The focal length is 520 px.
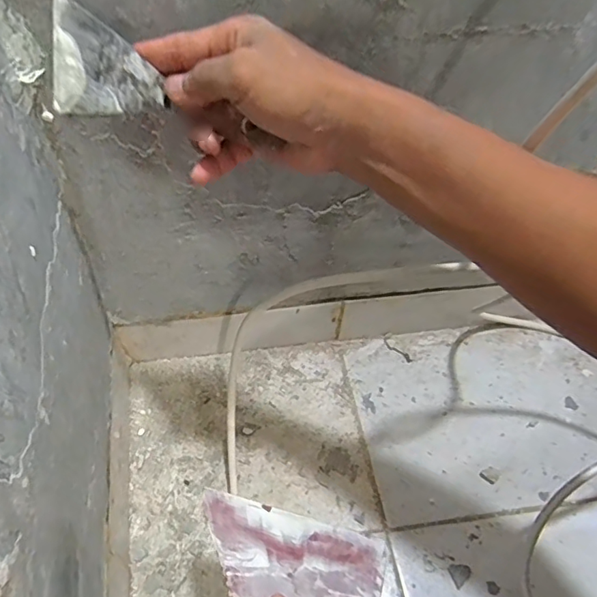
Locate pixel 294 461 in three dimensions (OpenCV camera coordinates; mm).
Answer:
(-6, 198, 610)

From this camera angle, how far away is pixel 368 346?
717mm

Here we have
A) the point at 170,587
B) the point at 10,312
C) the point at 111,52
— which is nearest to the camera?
the point at 10,312

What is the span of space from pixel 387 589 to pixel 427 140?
45.0cm

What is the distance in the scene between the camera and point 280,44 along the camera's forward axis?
303mm

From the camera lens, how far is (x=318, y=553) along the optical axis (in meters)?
0.410

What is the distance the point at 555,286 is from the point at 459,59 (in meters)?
0.230

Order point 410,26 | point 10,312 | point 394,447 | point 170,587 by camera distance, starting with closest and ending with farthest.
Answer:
point 10,312 < point 410,26 < point 170,587 < point 394,447

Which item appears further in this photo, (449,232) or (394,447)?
(394,447)

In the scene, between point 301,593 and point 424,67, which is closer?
point 301,593

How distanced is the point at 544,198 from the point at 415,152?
73mm

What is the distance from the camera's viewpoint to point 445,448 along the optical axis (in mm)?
627

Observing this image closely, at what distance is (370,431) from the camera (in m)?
0.638

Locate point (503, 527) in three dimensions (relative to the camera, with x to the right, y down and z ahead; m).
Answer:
(0.226, 0.254, 0.566)

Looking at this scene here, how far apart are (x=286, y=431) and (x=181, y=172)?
1.102 feet

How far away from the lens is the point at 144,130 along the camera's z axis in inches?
17.08

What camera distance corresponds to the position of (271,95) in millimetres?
298

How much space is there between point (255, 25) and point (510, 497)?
54.2cm

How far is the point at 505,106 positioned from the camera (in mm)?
471

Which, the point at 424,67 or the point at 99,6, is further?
the point at 424,67

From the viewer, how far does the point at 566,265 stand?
11.27 inches

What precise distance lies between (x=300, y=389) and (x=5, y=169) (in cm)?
44.3

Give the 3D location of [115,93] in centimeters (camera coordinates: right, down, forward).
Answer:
(-12.6, -13.9, 36.2)
